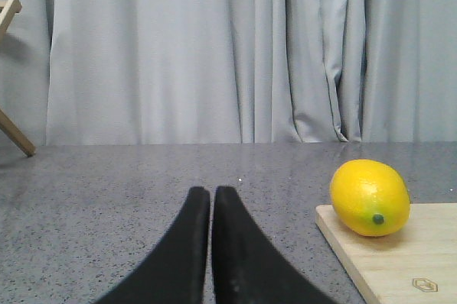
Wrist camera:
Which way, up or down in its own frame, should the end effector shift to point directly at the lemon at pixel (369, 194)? Down.
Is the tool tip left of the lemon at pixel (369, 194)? Yes.
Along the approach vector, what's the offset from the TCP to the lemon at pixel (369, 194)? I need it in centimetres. 16.9 centimeters.
